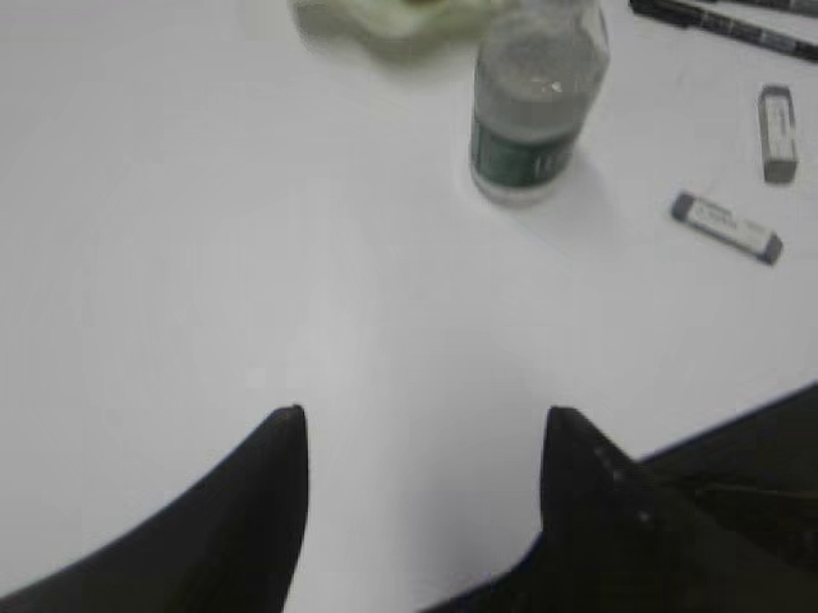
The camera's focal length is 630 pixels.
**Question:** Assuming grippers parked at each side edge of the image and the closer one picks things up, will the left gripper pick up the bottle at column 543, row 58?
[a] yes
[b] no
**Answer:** [b] no

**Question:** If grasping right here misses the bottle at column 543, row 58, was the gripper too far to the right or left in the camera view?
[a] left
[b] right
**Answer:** [a] left

